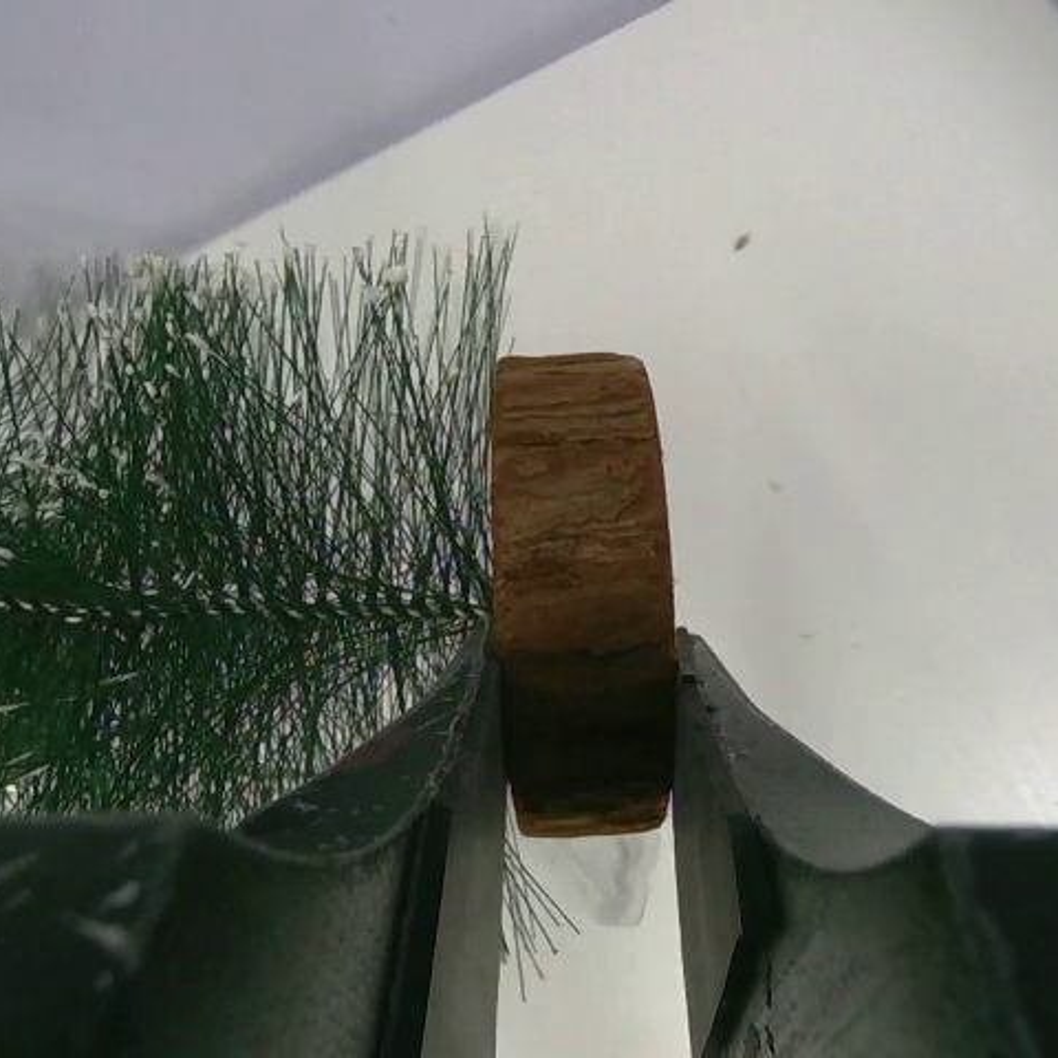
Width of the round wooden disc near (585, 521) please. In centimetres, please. 2.6 cm.
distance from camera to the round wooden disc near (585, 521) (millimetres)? 127 mm.
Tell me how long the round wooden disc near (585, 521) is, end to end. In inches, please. 3.0 in.
